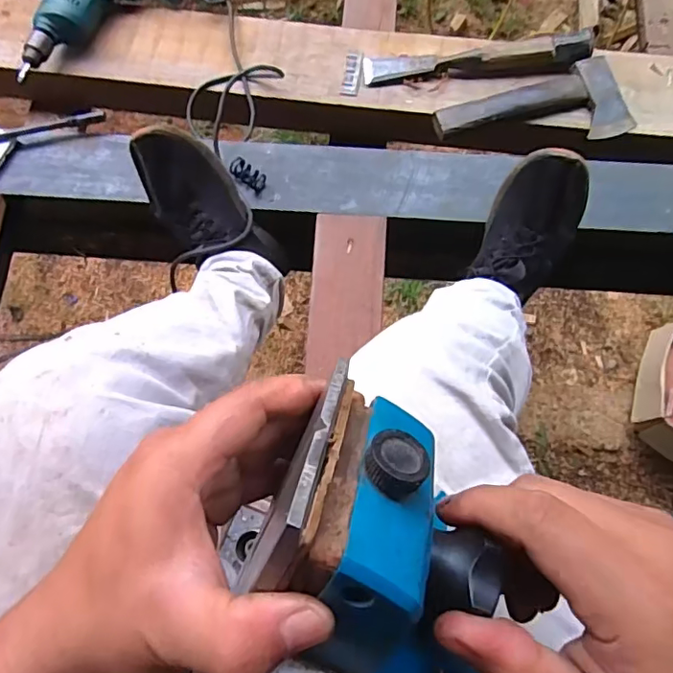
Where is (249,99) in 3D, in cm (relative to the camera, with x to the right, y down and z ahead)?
(-13.0, -35.5, 80.3)

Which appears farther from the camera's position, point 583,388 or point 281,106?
point 583,388

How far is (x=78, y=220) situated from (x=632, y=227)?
826 millimetres

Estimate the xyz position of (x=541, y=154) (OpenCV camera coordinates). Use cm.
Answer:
(22.3, -19.8, 58.6)

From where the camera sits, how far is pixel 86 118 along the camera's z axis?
728 millimetres

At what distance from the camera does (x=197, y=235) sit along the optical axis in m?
0.653

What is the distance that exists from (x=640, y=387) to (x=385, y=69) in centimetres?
115.1

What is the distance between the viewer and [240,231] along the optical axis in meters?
0.661

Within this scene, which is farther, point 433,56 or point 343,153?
point 433,56

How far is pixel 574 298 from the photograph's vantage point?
1656 millimetres

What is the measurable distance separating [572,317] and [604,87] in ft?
3.169

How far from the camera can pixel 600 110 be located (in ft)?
2.505

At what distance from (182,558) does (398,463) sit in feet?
0.258

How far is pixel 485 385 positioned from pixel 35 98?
2.977ft

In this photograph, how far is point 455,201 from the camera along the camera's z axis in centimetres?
70.2

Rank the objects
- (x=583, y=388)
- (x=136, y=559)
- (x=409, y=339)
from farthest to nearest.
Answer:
(x=583, y=388) → (x=409, y=339) → (x=136, y=559)

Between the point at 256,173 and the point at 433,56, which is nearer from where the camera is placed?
the point at 256,173

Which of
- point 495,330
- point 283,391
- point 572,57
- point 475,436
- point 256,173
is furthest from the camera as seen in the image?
point 572,57

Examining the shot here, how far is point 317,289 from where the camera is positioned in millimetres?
668

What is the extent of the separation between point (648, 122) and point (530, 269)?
341 mm

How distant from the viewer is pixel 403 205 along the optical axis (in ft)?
2.269

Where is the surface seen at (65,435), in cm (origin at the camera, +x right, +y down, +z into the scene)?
(-15.7, 5.8, 31.2)

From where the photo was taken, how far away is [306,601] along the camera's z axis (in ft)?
0.512
